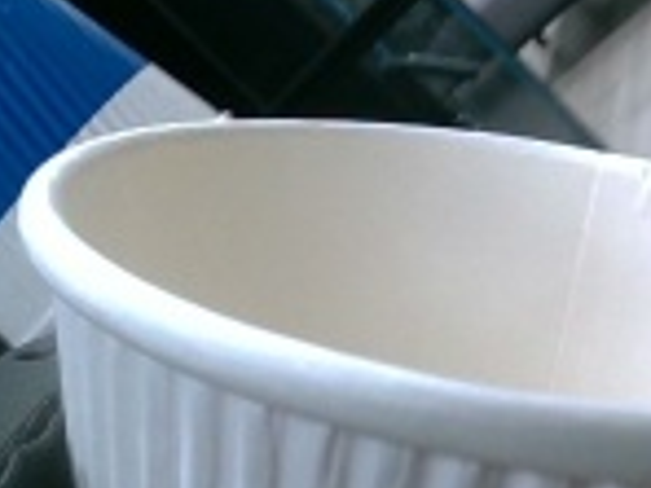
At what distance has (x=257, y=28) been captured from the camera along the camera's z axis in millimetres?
1432

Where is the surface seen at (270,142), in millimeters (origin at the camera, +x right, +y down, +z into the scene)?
(-5, -10, 95)

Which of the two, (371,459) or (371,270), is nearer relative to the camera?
(371,459)

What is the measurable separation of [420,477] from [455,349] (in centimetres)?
5.6

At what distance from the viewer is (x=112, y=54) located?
0.23 metres

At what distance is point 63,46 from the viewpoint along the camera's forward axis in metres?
0.21

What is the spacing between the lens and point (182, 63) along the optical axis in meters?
1.40

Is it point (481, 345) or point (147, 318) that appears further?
point (481, 345)

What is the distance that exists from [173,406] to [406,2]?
1.15 metres

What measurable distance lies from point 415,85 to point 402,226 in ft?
4.85

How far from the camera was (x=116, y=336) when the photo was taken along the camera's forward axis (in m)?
0.06

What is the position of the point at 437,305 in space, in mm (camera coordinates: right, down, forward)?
(12, 7, 101)

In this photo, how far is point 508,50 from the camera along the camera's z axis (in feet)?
6.65

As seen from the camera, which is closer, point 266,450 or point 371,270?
point 266,450

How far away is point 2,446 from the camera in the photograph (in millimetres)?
71

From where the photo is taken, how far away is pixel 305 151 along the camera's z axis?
96mm

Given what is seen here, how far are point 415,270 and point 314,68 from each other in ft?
3.87

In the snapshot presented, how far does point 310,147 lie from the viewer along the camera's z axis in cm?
9.6

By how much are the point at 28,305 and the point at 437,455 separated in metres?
0.18

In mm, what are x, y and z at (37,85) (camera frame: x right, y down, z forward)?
(-60, -33, 208)
